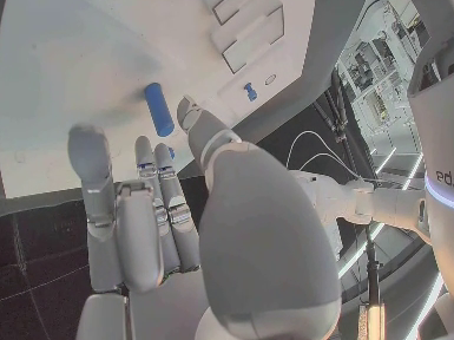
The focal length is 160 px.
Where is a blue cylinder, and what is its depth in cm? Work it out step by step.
Location: (155, 98)
Opposite edges: (150, 84), (168, 135)
Span in pixels = sqrt((168 - 150)^2 + (135 - 84)^2) = 54 px
Actual span ≈ 4.3 cm
Distance from the camera = focal length * actual span / span in pixels = 160 * 4.3 / 54 = 12.7 cm
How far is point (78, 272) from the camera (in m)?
0.496
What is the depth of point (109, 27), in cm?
7.1
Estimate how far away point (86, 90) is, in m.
0.095
